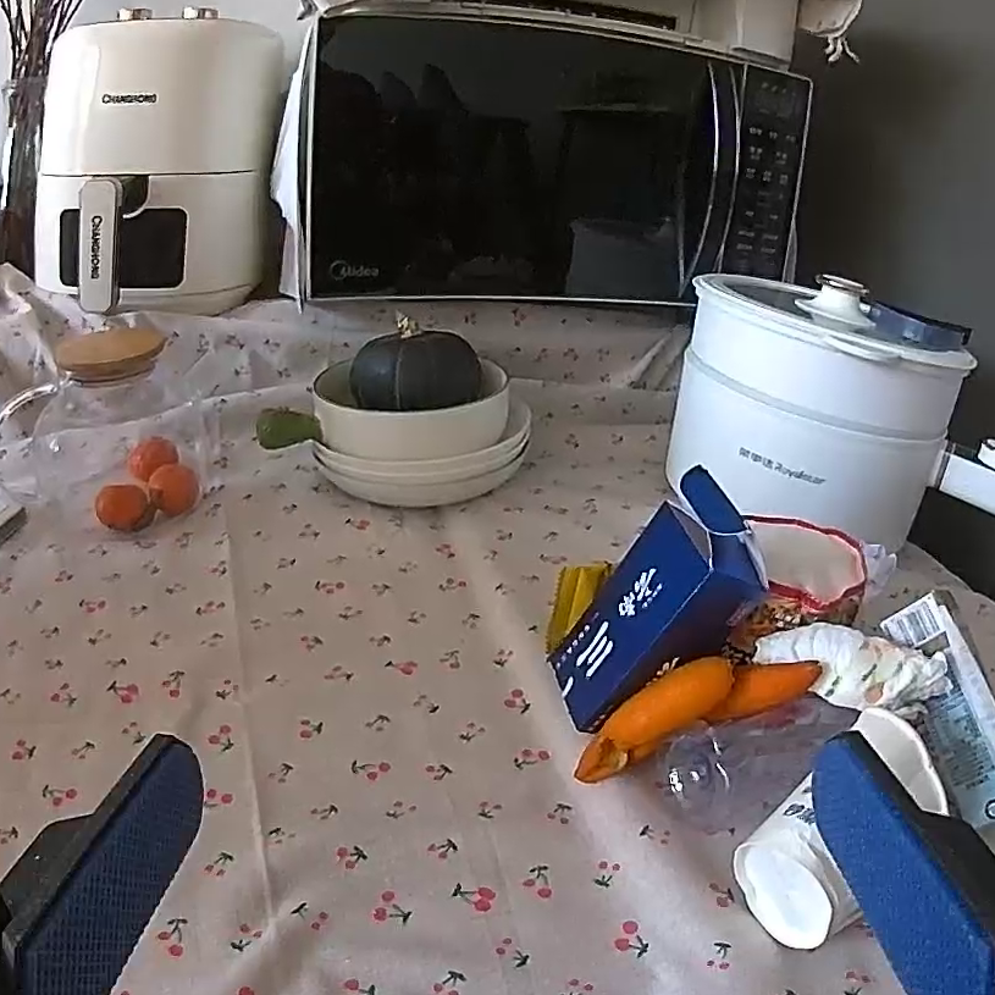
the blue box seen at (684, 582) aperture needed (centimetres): 6.0
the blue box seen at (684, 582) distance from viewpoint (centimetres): 31.4
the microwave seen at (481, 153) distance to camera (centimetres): 56.8
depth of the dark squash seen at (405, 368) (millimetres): 551
